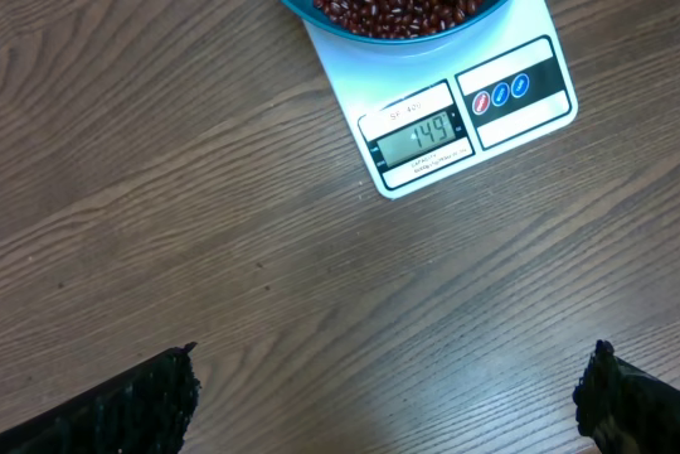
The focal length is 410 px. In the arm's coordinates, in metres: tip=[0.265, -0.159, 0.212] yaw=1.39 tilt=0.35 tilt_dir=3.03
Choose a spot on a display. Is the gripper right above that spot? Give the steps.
Display: at (426, 134)
Going straight down, the gripper lands at: (401, 242)
Offset right in the picture ≈ 0.017 m
Offset up in the picture ≈ 0.080 m
Picture right, in the arm's axes = (cos(yaw), sin(yaw)) = (cos(1.39), sin(1.39)) = (0.180, 0.984)
Picture up, in the arm's axes = (-sin(yaw), cos(yaw)) = (-0.984, 0.180)
Move = offset right · picture right + offset up · picture up = 0.017 · (0.180, 0.984) + 0.080 · (-0.984, 0.180) = (-0.076, 0.031) m
New position = tip + move = (0.265, -0.159) + (-0.076, 0.031) = (0.189, -0.128) m
Length of the move = √((-0.076)² + 0.031²) = 0.082 m
Lined up (within 0.02 m)? 0.082 ≥ 0.02, so no
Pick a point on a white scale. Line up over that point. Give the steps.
White scale: at (451, 98)
Going straight down, the gripper lands at: (401, 242)
Offset right in the picture ≈ 0.033 m
Offset up in the picture ≈ 0.104 m
Picture right, in the arm's axes = (cos(yaw), sin(yaw)) = (cos(1.39), sin(1.39)) = (0.180, 0.984)
Picture up, in the arm's axes = (-sin(yaw), cos(yaw)) = (-0.984, 0.180)
Move = offset right · picture right + offset up · picture up = 0.033 · (0.180, 0.984) + 0.104 · (-0.984, 0.180) = (-0.096, 0.051) m
New position = tip + move = (0.265, -0.159) + (-0.096, 0.051) = (0.169, -0.108) m
Length of the move = √((-0.096)² + 0.051²) = 0.109 m
Lined up to begin with (within 0.02 m)? 0.109 ≥ 0.02, so no
